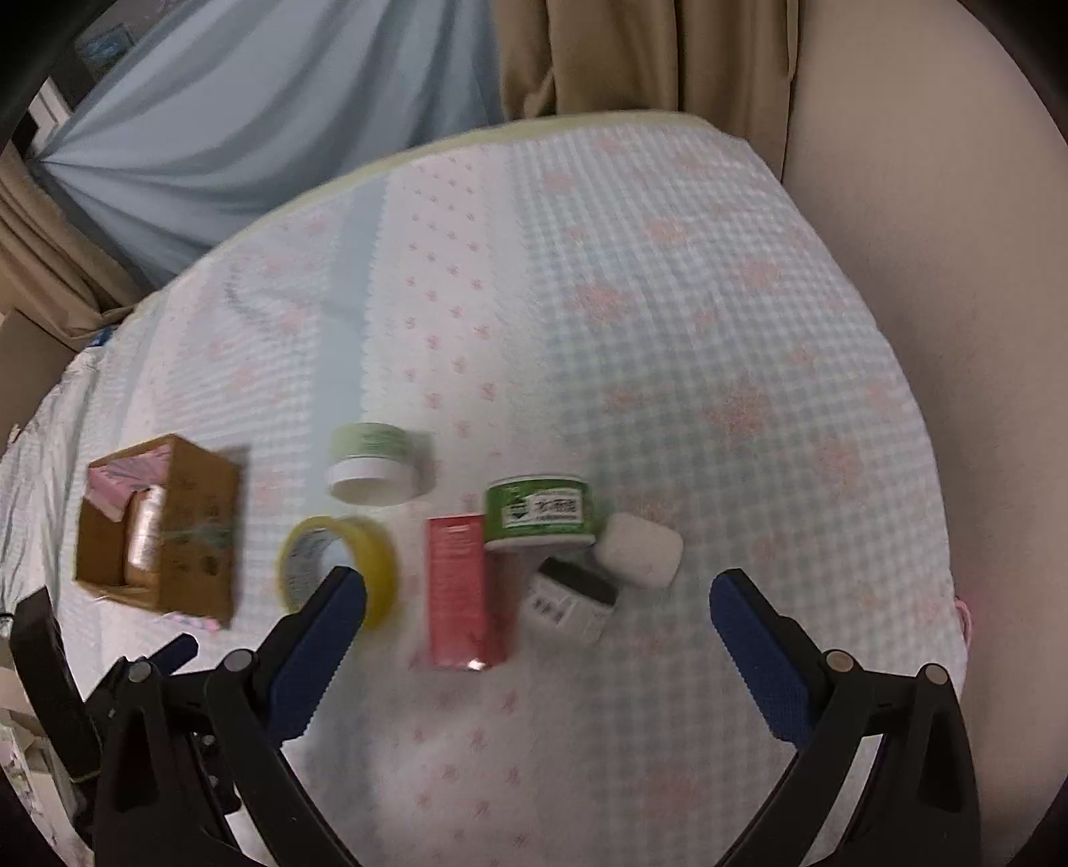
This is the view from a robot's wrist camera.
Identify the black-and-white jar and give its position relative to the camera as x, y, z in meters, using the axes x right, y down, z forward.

(0.020, 0.084, 0.224)

